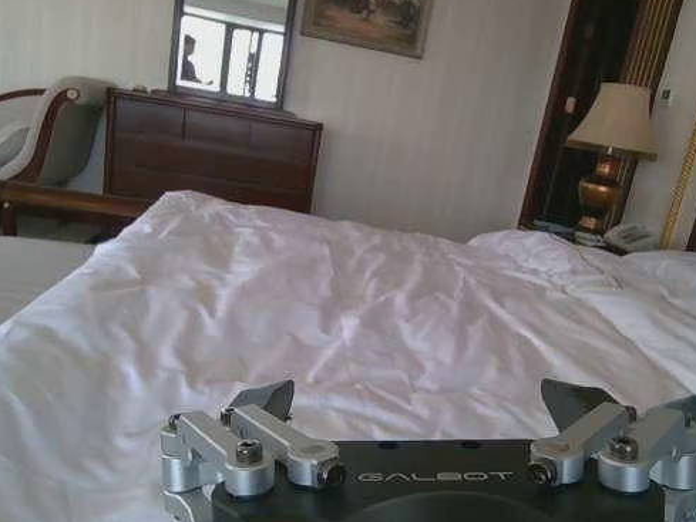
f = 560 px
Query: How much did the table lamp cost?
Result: Can't tell from the photo
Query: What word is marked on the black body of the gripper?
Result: GALBOT
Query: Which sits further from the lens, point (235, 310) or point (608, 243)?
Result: point (608, 243)
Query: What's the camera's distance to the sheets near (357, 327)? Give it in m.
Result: 0.9
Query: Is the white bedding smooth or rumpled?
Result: Rumpled
